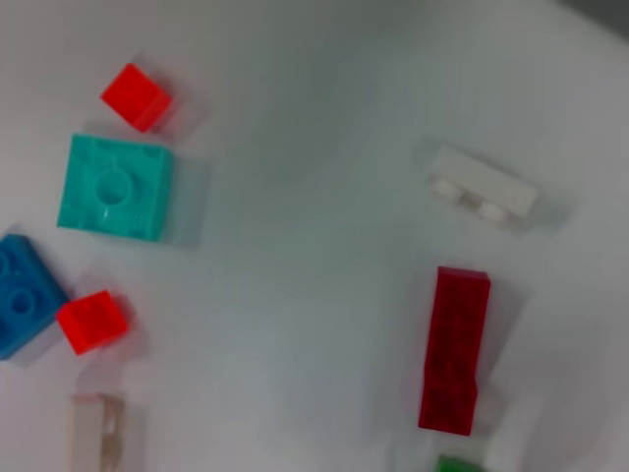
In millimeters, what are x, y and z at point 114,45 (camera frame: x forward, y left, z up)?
(210, 72, 68)

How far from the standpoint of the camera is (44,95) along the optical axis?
21.1cm

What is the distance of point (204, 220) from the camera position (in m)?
0.202

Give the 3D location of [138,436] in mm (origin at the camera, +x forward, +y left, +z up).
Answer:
(198, 60, -65)

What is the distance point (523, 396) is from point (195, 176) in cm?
12.8

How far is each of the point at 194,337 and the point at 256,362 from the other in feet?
0.074

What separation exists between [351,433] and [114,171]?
0.115m

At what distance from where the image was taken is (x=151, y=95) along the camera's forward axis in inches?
7.72

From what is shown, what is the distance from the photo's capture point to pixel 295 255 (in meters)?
0.197

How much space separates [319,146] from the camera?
0.654 feet

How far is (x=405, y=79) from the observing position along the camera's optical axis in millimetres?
198

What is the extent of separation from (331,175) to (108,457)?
117mm

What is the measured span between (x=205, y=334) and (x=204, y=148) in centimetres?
6.3

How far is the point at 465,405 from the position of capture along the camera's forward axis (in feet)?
0.586

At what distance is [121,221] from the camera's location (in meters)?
0.196

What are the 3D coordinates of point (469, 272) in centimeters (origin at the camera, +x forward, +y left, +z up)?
(18.6, -4.6, -1.0)

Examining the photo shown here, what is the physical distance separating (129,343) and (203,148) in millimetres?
70

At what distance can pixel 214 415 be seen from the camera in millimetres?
196
